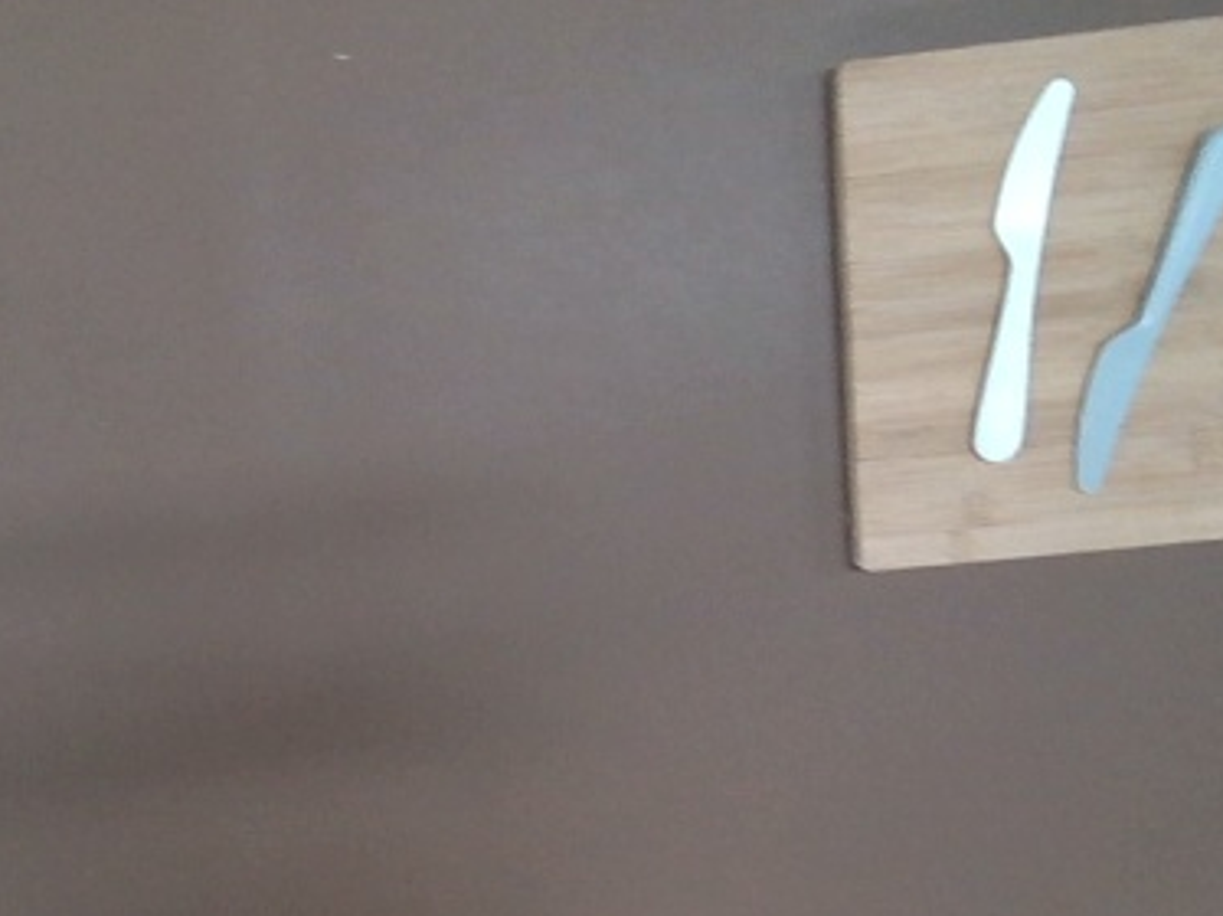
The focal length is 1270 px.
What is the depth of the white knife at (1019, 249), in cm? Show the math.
Actual span ≈ 16.9 cm
Edge pixels: (989, 458), (1044, 86)
Apparent span = √((1044 − 989)² + (458 − 86)²) = 376 px
Depth = focal length × actual span / apparent span = 1270 × 16.9 / 376 = 57.1 cm
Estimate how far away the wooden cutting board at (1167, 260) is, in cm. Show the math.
Actual span ≈ 23.8 cm
Edge pixels: (1146, 28), (1194, 539)
Apparent span = √((1194 − 1146)² + (539 − 28)²) = 513 px
Depth = focal length × actual span / apparent span = 1270 × 23.8 / 513 = 58.9 cm
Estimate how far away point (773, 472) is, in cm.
62.5
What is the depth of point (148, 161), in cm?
61.1
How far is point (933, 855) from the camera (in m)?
0.66
